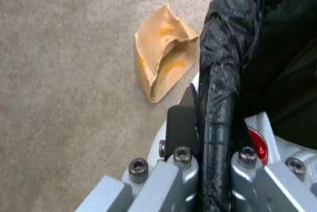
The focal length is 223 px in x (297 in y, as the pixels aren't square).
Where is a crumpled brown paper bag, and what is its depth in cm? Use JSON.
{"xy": [162, 57], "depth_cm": 51.4}
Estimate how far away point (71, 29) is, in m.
0.540
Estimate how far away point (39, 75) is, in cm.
48.0
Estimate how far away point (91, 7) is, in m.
0.576
